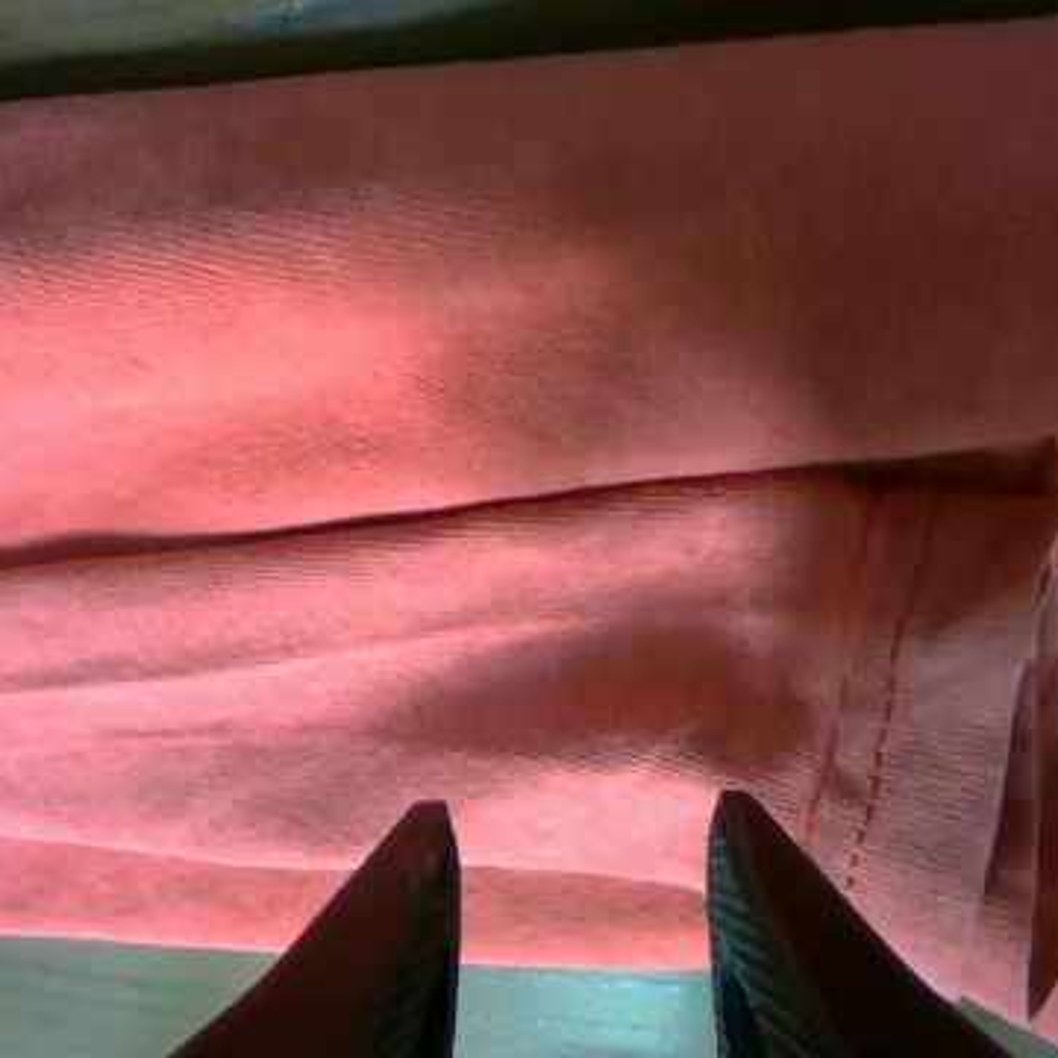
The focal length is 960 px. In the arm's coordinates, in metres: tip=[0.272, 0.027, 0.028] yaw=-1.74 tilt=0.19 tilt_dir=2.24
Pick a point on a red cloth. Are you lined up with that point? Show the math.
Red cloth: at (380, 383)
Where the gripper would land: (600, 711)
Gap right in the image ≈ -0.025 m
Gap up in the image ≈ 0.038 m
Image right, in the arm's axes = (cos(yaw), sin(yaw)) = (cos(-1.74), sin(-1.74)) = (-0.168, -0.986)
Image up, in the arm's axes = (-sin(yaw), cos(yaw)) = (0.986, -0.168)
Move = gap right × image right + gap up × image up = -0.025 × (-0.168, -0.986) + 0.038 × (0.986, -0.168) = (0.042, 0.018) m
Target = tip + move = (0.272, 0.027) + (0.042, 0.018) = (0.314, 0.045) m
Length of the move = √(0.042² + 0.018²) = 0.046 m
Lined up (within 0.02 m)? 0.046 ≥ 0.02, so no
